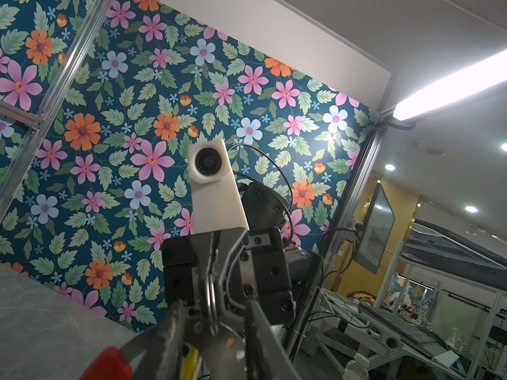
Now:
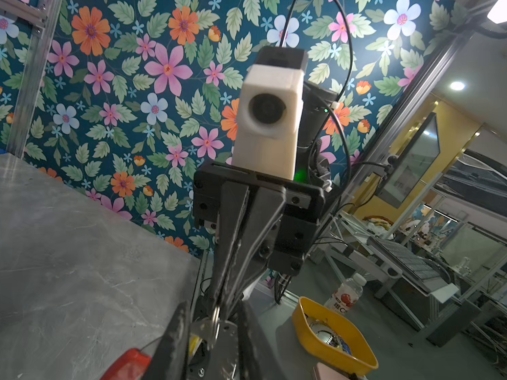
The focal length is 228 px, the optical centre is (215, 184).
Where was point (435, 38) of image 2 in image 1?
[363, 131]
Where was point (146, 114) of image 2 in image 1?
[129, 200]
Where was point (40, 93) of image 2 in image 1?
[22, 186]
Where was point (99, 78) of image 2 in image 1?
[85, 169]
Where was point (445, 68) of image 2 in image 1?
[376, 152]
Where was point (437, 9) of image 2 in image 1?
[358, 112]
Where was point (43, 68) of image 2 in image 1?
[30, 163]
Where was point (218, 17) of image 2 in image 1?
[195, 119]
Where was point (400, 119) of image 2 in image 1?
[355, 192]
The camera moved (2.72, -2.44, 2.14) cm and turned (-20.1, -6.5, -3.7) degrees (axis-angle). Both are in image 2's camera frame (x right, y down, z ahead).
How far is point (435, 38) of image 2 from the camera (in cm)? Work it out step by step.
Match in image 1: (363, 131)
Lens distortion: small, but non-square pixels can throw off triangulation
Depth ≈ 58.8 cm
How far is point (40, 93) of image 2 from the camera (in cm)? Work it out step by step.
Match in image 1: (22, 186)
Lens distortion: small, but non-square pixels can throw off triangulation
Depth ≈ 72.5 cm
